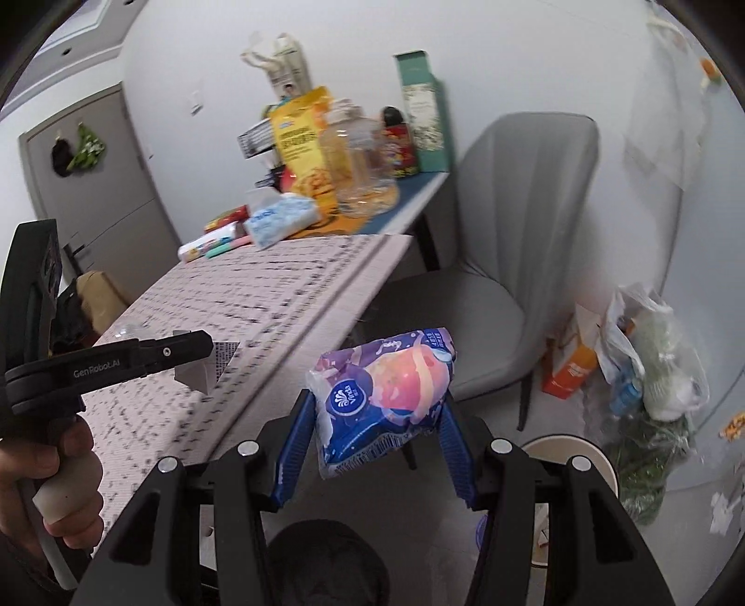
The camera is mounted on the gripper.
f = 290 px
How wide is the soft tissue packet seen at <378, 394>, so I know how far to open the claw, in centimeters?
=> 5.3 cm.
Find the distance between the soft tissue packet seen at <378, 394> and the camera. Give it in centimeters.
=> 10.4 cm.
